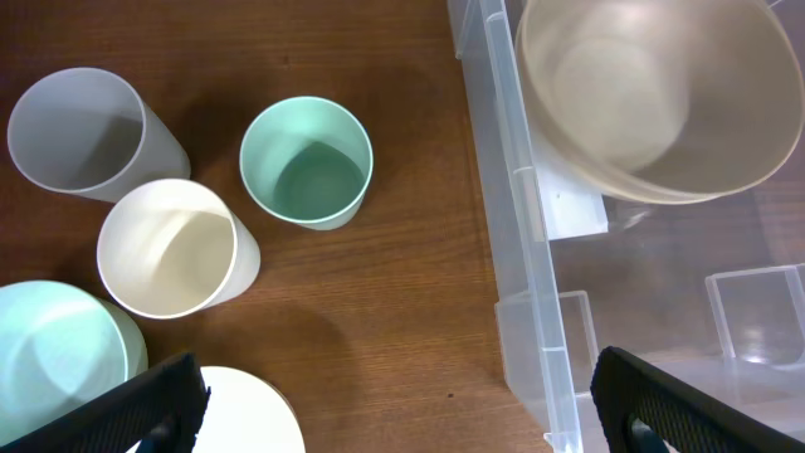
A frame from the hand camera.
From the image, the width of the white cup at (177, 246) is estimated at 3.1 in.
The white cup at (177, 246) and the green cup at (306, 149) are 4.5 in apart.
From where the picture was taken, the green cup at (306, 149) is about 11.8 in away.
